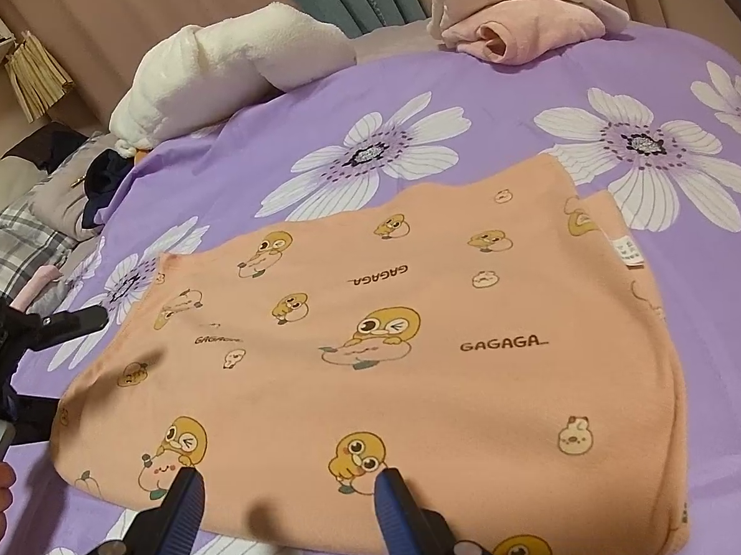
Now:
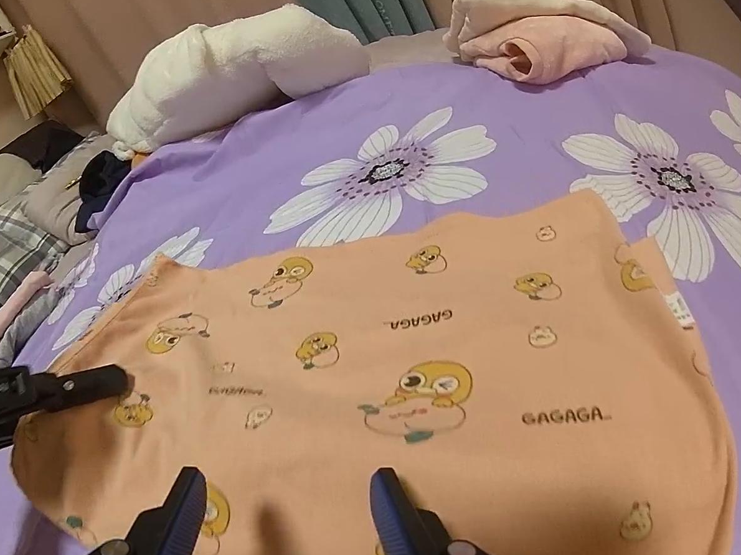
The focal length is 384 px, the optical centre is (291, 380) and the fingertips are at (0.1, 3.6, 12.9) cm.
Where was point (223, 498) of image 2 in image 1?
[201, 430]
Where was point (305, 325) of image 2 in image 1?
[282, 289]
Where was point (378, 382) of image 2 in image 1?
[339, 329]
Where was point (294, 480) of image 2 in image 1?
[261, 407]
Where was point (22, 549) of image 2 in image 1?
[33, 506]
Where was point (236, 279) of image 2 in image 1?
[227, 257]
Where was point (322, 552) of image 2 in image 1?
[285, 469]
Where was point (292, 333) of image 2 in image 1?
[271, 296]
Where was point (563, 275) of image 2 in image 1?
[515, 230]
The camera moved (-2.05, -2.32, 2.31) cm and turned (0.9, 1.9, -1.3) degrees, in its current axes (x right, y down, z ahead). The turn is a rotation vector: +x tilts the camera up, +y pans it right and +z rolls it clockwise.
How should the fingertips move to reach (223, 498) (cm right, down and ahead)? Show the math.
Match in image 1: (201, 430)
Lens distortion: small
Without the rotation = (201, 430) rotated by (-0.9, -1.9, 1.3) degrees = (186, 434)
Disparity in y = 434 - 498 = -64 px
Pixels from centre = 434 - 380 = 54 px
Depth = (focal length * move down - pixels from centre * move ahead) / disparity = (384 * (-2.32) - 54 * 2.31) / (-64) = (-890.88 - 124.74) / (-64) = -1015.62 / (-64) = 15.9 cm
Right of the camera ≈ -3.0 cm
Down from the camera ≈ 5.1 cm
From the fingertips = (right, down, depth) - fingertips = (-3.0, 5.1, 15.9) - (0.1, 3.6, 12.9) = (-3.1, 1.5, 3.0) cm
If I closed now, would that point be between the fingertips? no
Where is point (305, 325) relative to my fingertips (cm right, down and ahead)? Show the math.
Match in image 1: (282, 289)
Lens distortion: small
Without the rotation = (282, 289) rotated by (-0.9, -1.9, 1.3) degrees = (271, 295)
Disparity in x = 271 - 305 = -34 px
Pixels from centre = 271 - 291 = -20 px
Depth = (focal length * move right - pixels from centre * move ahead) / disparity = (384 * (-2.05) - (-20) * 2.31) / (-34) = (-787.2 - (-46.2)) / (-34) = -741 / (-34) = 21.8 cm
Right of the camera = (x - centre x) * depth / focal length = (305 - 291) * 21.8 / 384 = 0.8 cm
Down from the camera = (y - centre y) * depth / focal length = (325 - 380) * 21.8 / 384 = -3.1 cm
From the fingertips = (right, down, depth) - fingertips = (0.8, -3.1, 21.8) - (0.1, 3.6, 12.9) = (0.7, -6.7, 8.9) cm
If I closed now, would that point be between the fingertips? no
